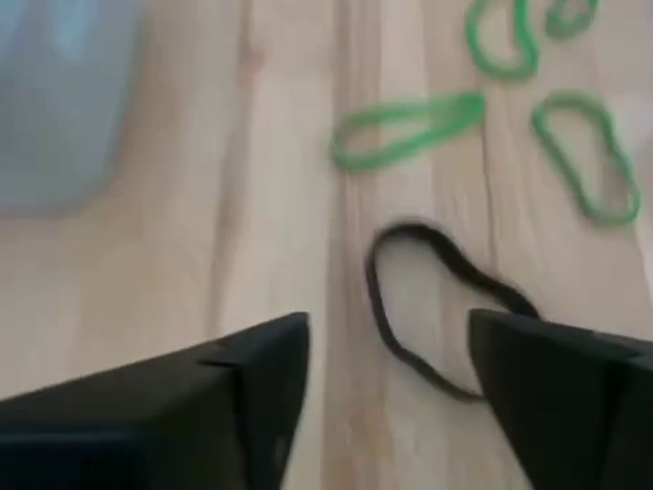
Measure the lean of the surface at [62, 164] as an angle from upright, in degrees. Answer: 3
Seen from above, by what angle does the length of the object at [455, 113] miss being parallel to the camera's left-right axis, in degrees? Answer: 25
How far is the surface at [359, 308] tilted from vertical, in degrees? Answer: 90
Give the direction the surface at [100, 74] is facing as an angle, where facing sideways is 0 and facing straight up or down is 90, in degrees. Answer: 5
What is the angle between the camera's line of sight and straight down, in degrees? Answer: 20
